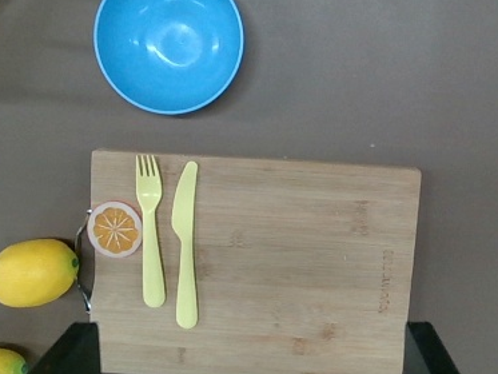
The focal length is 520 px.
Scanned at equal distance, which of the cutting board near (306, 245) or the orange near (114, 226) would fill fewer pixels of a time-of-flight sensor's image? the orange
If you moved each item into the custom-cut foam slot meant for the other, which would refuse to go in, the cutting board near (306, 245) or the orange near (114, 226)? the cutting board
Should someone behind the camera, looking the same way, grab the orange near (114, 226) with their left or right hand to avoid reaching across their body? left
